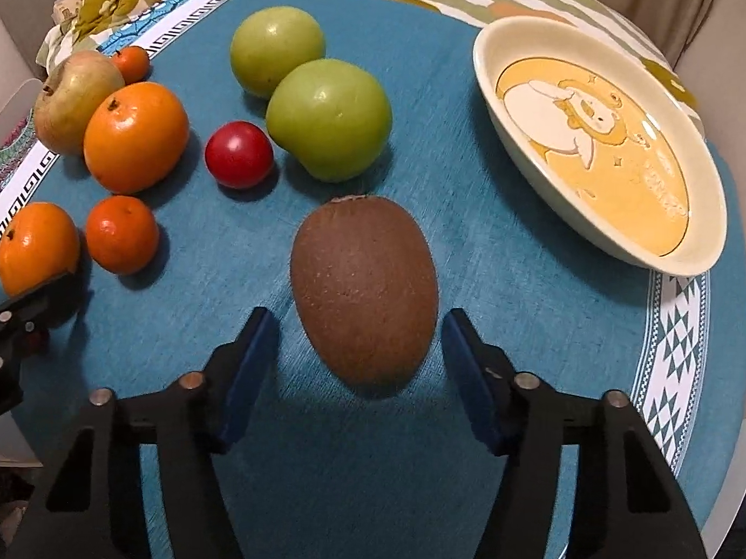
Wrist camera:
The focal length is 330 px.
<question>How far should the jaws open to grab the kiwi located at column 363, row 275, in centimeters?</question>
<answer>I'd estimate 4.5 cm.</answer>
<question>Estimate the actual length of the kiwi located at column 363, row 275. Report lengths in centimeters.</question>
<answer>Looks like 6.4 cm.</answer>
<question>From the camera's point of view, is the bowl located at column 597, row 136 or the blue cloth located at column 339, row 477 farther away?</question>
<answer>The bowl, by depth.</answer>
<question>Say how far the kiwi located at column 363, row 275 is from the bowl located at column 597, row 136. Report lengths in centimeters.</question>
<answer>Somewhere around 18.2 cm.</answer>
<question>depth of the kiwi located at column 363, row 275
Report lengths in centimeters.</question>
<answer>Around 9.5 cm.</answer>
